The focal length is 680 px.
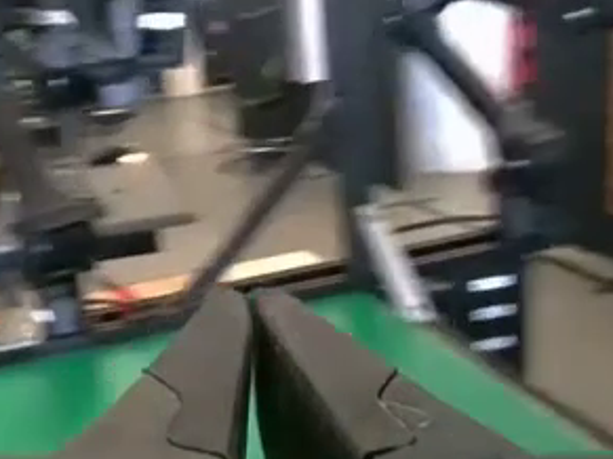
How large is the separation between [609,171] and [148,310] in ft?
8.172

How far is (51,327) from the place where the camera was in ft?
2.433

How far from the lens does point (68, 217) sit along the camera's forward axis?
703 mm

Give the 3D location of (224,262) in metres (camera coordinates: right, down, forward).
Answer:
(-0.097, 0.038, 0.792)

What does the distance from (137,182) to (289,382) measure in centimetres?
123.5

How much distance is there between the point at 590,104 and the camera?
2782 millimetres

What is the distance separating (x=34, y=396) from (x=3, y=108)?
324 mm

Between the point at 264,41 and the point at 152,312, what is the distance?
463.4cm

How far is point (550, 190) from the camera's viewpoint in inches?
36.14

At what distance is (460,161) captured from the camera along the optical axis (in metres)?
4.381

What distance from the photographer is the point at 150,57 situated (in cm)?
48.2

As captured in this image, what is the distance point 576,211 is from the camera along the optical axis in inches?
124.27

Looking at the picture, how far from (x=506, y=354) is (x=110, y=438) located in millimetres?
959

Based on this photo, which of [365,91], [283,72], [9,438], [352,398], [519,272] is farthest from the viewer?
[283,72]

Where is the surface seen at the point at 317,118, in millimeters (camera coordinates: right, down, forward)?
(10, -128, 799)

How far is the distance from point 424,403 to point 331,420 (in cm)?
1.0

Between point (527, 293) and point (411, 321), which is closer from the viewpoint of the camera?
point (411, 321)

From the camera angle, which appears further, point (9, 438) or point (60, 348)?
point (60, 348)

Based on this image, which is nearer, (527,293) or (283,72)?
(527,293)

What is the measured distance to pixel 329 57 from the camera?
2.553ft

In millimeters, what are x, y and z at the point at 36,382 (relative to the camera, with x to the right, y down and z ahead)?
(-272, 155, 662)

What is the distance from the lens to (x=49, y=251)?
2.257 ft

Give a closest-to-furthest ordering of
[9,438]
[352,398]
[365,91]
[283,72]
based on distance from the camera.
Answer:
[352,398]
[9,438]
[365,91]
[283,72]
